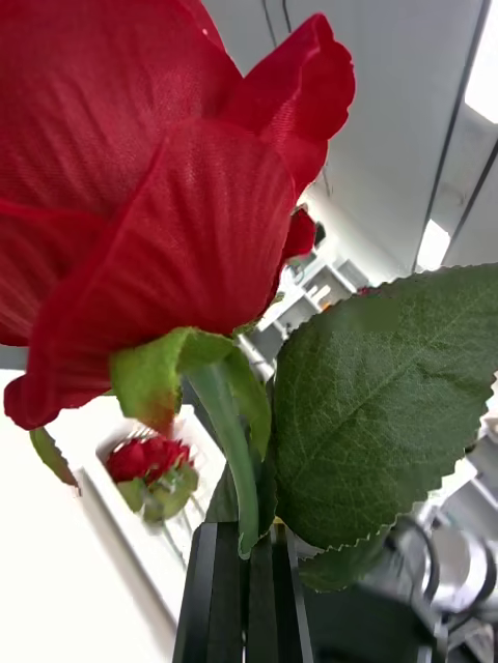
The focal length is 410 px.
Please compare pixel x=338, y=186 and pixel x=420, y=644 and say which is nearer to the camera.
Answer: Pixel x=420, y=644
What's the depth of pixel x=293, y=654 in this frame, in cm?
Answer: About 7.1 cm
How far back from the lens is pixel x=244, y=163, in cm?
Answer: About 6.8 cm
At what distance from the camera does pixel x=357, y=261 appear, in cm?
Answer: About 536.1 cm
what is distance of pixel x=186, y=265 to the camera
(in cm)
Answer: About 7.0 cm
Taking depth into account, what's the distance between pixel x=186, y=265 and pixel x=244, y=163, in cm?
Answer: About 2.0 cm
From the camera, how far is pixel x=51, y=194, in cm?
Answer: About 6.4 cm
